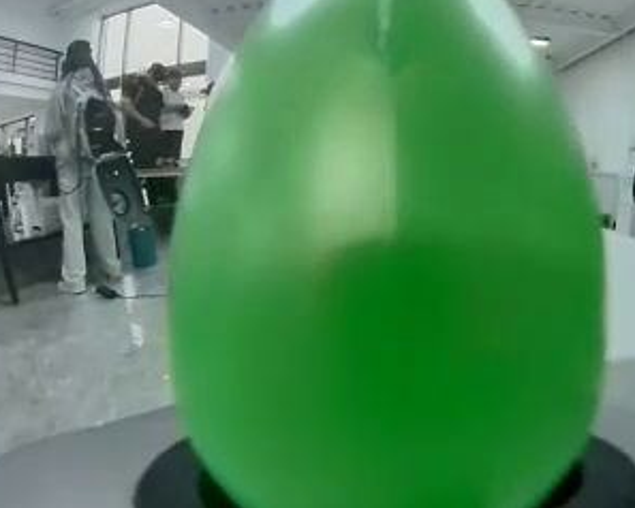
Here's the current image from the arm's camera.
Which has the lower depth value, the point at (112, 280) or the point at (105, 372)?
the point at (105, 372)
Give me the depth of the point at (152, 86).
around 3.22 m
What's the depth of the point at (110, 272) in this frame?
around 2.27 m
